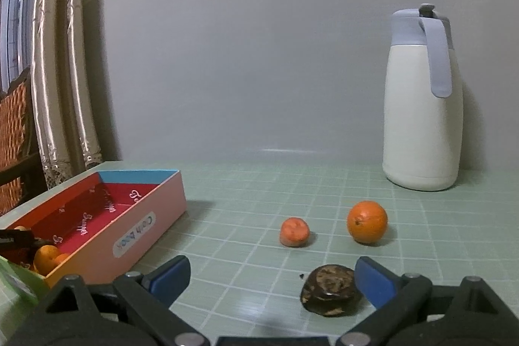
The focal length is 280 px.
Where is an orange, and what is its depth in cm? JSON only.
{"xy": [367, 218], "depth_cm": 25.8}
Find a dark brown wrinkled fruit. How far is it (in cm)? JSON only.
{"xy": [329, 293], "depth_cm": 18.5}
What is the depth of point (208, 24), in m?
0.520
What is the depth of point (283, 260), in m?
0.266
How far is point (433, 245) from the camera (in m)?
0.257
